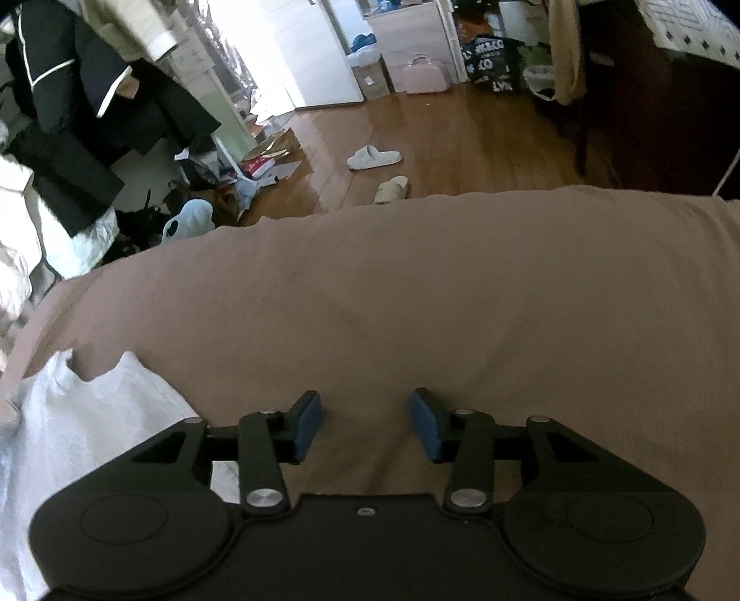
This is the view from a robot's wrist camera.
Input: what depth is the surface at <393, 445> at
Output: approximately 0.14 metres
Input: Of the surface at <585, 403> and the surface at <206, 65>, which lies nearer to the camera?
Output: the surface at <585, 403>
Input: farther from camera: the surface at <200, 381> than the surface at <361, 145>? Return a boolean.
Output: false
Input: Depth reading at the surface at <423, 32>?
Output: approximately 1.63 metres
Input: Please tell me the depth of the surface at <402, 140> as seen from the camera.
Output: approximately 1.62 metres
